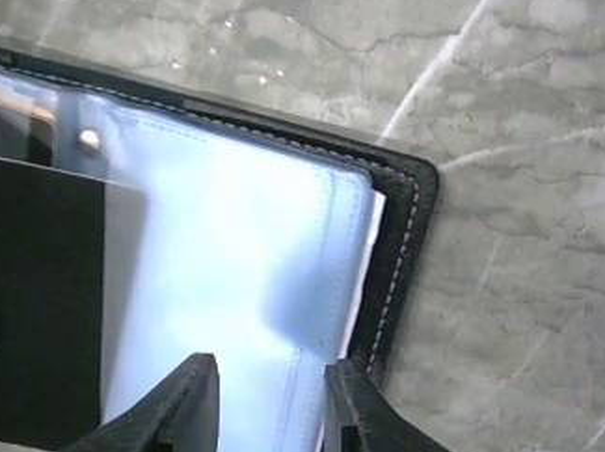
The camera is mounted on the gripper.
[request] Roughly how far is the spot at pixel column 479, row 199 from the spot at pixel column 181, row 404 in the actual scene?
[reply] about 3 inches
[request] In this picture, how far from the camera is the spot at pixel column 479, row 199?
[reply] about 6 inches
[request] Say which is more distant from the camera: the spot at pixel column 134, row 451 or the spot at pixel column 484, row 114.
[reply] the spot at pixel column 484, row 114
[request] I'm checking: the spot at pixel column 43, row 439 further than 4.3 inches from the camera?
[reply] yes
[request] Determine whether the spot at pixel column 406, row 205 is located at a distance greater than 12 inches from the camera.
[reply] no
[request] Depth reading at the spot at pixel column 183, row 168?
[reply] about 7 inches
